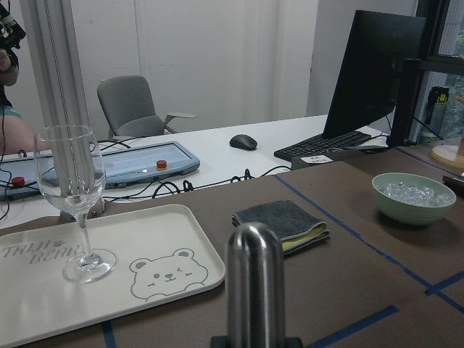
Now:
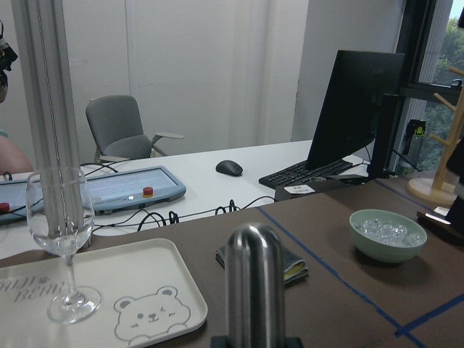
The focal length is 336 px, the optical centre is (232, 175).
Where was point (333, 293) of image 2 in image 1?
[357, 254]
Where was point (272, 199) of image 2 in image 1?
[289, 169]
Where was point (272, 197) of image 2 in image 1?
[288, 167]
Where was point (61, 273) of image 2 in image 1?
[76, 238]
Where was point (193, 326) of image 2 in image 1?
[211, 284]
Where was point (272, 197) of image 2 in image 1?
[289, 167]
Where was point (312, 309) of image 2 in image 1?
[335, 269]
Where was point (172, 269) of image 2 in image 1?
[188, 232]
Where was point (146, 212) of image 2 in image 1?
[160, 182]
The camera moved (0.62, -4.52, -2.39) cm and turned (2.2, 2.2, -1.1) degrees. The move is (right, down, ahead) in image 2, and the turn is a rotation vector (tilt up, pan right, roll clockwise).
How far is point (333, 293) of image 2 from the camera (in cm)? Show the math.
Match in image 1: (357, 254)
Lens distortion: small
Corrected for the turn = (357, 254) rotated by (-2.2, -2.2, 1.1) degrees = (342, 269)
Shift in y = 269 - 293 = -24 px
Pixels from centre = 269 - 175 = 94 px
Depth = (focal length * move down - pixels from centre * move ahead) / shift = (336 * (-4.52) - 94 * (-2.39)) / (-24) = (-1518.72 - (-224.66)) / (-24) = -1294.06 / (-24) = 53.9 cm
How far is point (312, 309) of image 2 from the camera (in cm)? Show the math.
Match in image 1: (335, 269)
Lens distortion: small
Corrected for the turn = (335, 269) rotated by (-2.2, -2.2, 1.1) degrees = (320, 284)
Shift in y = 284 - 309 = -25 px
Pixels from centre = 284 - 175 = 109 px
Depth = (focal length * move down - pixels from centre * move ahead) / shift = (336 * (-4.52) - 109 * (-2.39)) / (-25) = (-1518.72 - (-260.51)) / (-25) = -1258.21 / (-25) = 50.3 cm
